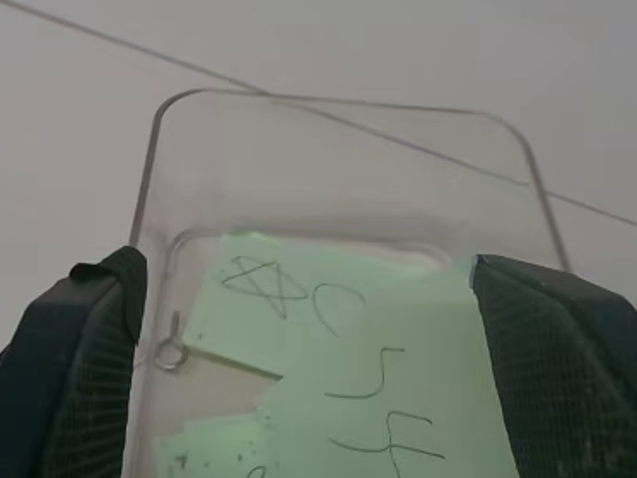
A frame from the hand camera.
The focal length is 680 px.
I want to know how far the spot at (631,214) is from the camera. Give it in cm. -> roughly 25.0 centimeters
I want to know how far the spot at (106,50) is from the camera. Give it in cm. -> roughly 27.7 centimeters
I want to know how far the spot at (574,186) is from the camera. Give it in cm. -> roughly 25.6 centimeters
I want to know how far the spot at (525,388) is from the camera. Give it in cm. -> roughly 8.7 centimeters
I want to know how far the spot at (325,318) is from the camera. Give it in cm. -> roughly 18.9 centimeters
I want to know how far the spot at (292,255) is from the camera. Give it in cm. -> roughly 20.6 centimeters
